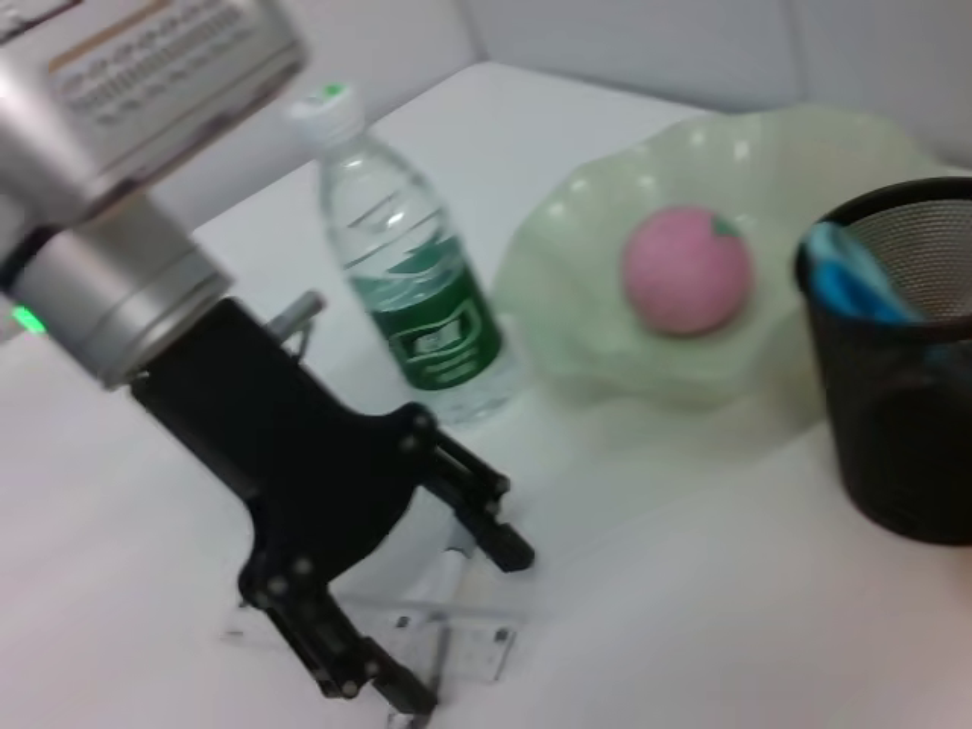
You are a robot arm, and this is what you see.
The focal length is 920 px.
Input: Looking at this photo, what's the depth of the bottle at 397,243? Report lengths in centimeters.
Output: Depth: 41.6 cm.
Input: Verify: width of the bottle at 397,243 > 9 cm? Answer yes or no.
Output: no
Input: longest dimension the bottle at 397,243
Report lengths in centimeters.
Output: Around 17.7 cm, longest side.
